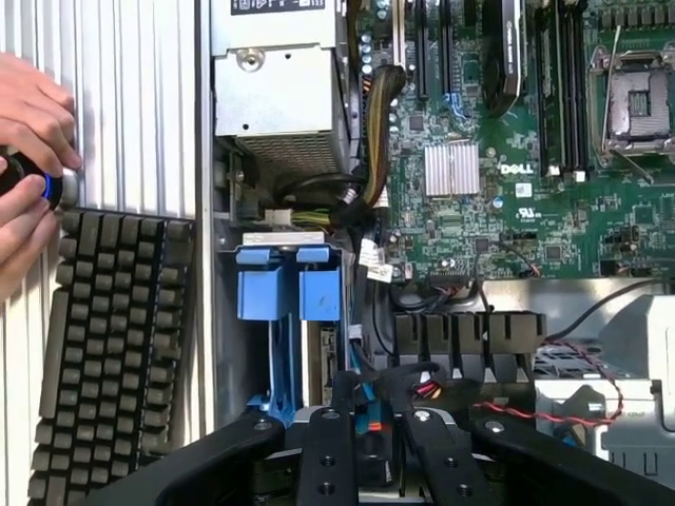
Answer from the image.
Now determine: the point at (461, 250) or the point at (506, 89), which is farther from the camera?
The point at (461, 250).
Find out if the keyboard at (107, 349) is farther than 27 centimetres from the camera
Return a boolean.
True
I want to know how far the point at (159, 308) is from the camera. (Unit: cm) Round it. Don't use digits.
Thirty-six centimetres.
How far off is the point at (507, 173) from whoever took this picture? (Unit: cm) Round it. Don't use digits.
Thirty-five centimetres.
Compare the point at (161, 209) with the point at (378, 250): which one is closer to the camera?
The point at (378, 250).
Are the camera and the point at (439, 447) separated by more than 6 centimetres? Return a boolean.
True
